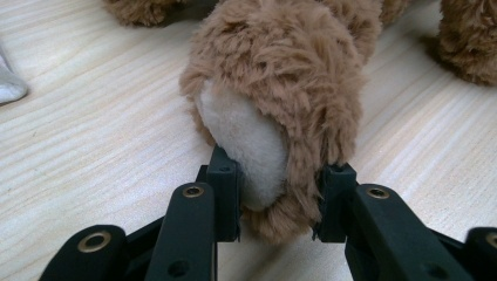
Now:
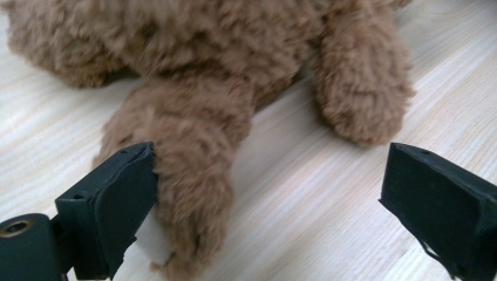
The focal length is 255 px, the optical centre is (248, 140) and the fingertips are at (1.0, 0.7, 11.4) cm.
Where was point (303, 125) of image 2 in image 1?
[414, 66]
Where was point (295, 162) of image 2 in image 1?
[411, 105]
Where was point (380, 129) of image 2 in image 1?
out of view
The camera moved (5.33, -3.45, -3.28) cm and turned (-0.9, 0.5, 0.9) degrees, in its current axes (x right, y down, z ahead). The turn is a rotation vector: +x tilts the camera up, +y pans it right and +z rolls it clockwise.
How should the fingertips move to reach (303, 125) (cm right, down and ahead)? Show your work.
Same point in image 1: (414, 66)
Lens distortion: small
Without the rotation = (414, 66) rotated by (0.9, -0.5, -0.9) degrees = (410, 59)
Disparity in x = 410 - 303 = 107 px
Pixels from centre = 410 - 248 = 162 px
Depth = (focal length · move right - pixels from centre · move ahead) / disparity = (255 · 5.33 - 162 · (-3.28)) / 107 = (1359.15 - (-531.36)) / 107 = 1890.51 / 107 = 17.7 cm
Right of the camera = (x - centre x) · depth / focal length = (303 - 248) · 17.7 / 255 = 3.8 cm
Down from the camera = (y - centre y) · depth / focal length = (125 - 140) · 17.7 / 255 = -1.0 cm
Offset = (right, down, depth) - fingertips = (3.8, -1.0, 17.7) - (1.0, 0.7, 11.4) = (2.8, -1.7, 6.3) cm
Between the fingers? no
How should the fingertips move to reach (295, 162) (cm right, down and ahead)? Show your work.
Same point in image 1: (411, 105)
Lens distortion: small
Without the rotation = (411, 105) rotated by (0.9, -0.5, -0.9) degrees = (408, 99)
Disparity in x = 408 - 295 = 113 px
Pixels from centre = 408 - 248 = 160 px
Depth = (focal length · move right - pixels from centre · move ahead) / disparity = (255 · 5.33 - 160 · (-3.28)) / 113 = (1359.15 - (-524.8)) / 113 = 1883.95 / 113 = 16.7 cm
Right of the camera = (x - centre x) · depth / focal length = (295 - 248) · 16.7 / 255 = 3.1 cm
Down from the camera = (y - centre y) · depth / focal length = (162 - 140) · 16.7 / 255 = 1.4 cm
Offset = (right, down, depth) - fingertips = (3.1, 1.4, 16.7) - (1.0, 0.7, 11.4) = (2.1, 0.7, 5.3) cm
Between the fingers? no
